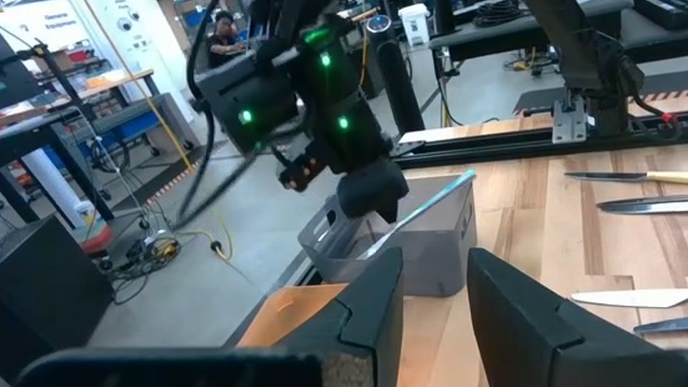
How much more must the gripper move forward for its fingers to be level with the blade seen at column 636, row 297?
The remaining forward travel before the fingers are even with the blade seen at column 636, row 297 is 22.5 cm.
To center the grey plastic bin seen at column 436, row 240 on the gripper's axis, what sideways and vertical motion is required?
To center the grey plastic bin seen at column 436, row 240 on the tool axis, the gripper moves 2.7 cm to the right and 13.4 cm down.
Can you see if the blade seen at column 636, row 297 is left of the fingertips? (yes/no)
no
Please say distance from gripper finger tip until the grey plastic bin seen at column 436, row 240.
Right now, the grey plastic bin seen at column 436, row 240 is 31.4 cm from the gripper tips.
